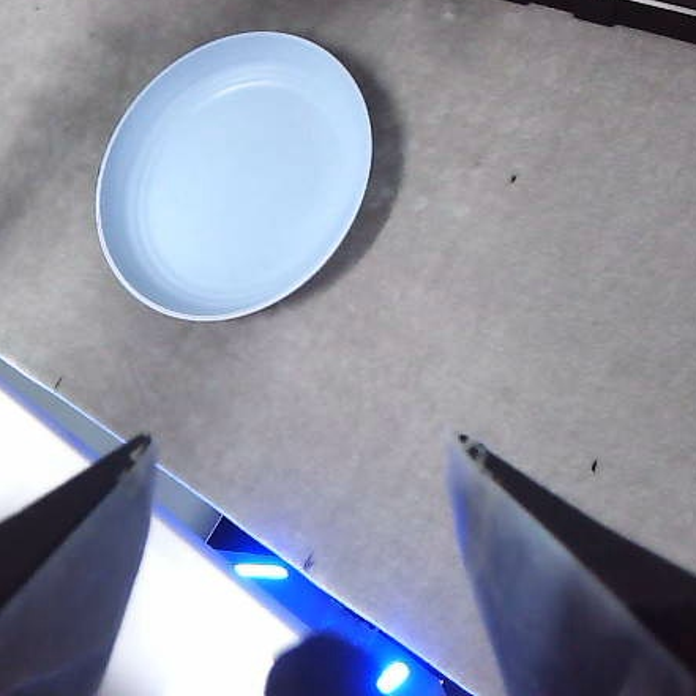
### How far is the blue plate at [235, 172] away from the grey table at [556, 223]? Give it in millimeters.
212

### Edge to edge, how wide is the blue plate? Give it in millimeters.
198

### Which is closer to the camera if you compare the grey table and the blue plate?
grey table

